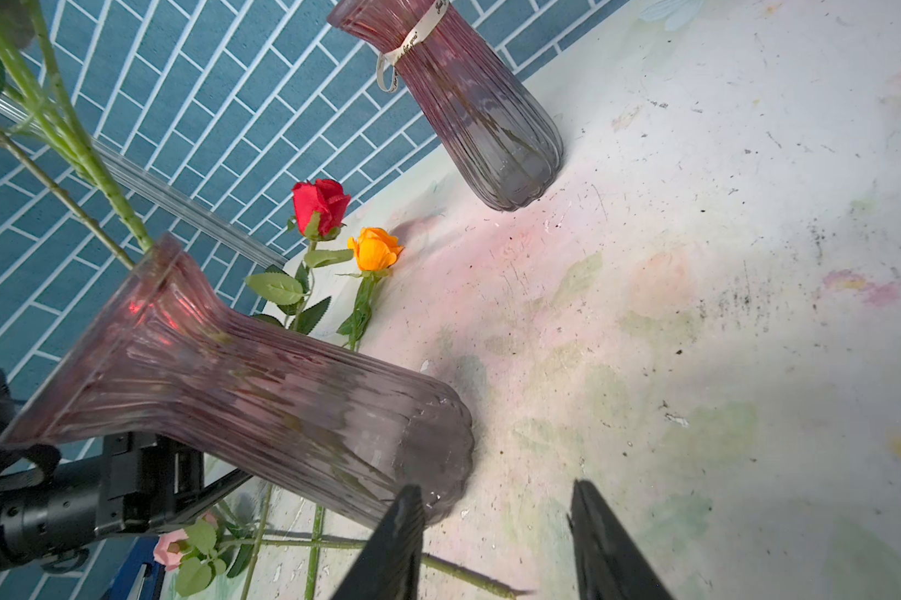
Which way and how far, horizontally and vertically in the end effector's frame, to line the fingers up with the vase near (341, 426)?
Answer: 3.2 inches to the left, 2.8 inches down
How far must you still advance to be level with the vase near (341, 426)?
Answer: 3.7 inches
